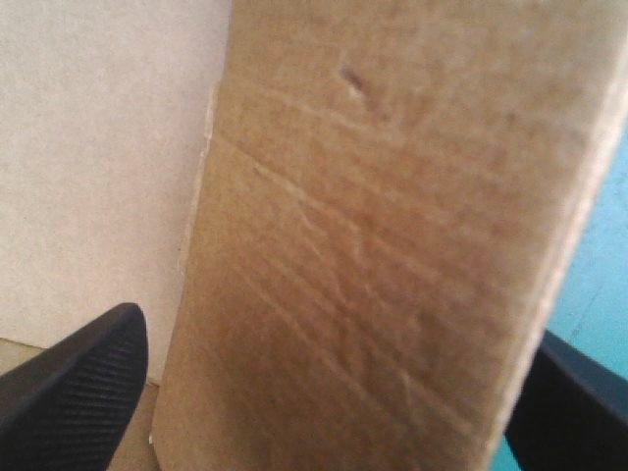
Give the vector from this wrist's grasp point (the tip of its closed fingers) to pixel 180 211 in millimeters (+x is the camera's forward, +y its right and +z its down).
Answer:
(50, -49, -33)

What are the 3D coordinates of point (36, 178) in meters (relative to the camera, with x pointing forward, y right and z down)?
(0.173, -0.097, -0.012)

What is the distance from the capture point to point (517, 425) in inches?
4.22

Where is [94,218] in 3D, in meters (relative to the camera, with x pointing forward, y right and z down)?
(0.175, -0.078, 0.002)

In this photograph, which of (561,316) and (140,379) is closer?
(140,379)

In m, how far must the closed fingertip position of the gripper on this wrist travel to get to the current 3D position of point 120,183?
0.095

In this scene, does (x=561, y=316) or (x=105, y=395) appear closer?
(x=105, y=395)

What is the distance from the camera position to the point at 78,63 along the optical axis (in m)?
0.162

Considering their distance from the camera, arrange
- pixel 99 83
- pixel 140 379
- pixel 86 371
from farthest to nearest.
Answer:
pixel 99 83, pixel 140 379, pixel 86 371

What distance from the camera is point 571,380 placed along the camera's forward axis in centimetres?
8.8

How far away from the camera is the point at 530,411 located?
102mm

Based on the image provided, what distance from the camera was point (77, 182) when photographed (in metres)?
0.172

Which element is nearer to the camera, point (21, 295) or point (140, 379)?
point (140, 379)

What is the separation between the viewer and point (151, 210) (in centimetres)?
17.3

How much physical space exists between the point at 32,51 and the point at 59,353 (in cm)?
11.5

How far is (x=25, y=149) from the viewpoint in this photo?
0.170 meters

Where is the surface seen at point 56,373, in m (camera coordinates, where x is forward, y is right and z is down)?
(0.085, -0.044, 0.028)

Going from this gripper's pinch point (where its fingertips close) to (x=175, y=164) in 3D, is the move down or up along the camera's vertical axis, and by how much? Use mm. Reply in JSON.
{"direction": "up", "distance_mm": 49}

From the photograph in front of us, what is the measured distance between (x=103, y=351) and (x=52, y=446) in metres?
0.020

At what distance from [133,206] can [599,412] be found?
14.9cm

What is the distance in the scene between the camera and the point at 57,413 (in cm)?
8.3

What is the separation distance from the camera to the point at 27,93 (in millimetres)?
165

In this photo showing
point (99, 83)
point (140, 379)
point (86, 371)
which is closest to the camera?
point (86, 371)

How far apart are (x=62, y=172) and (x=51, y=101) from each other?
0.95 inches

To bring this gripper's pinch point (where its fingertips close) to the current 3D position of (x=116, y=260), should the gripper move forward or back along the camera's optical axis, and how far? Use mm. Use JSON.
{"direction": "forward", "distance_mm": 56}

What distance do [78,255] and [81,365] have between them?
99 millimetres

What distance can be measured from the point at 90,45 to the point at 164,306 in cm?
9.4
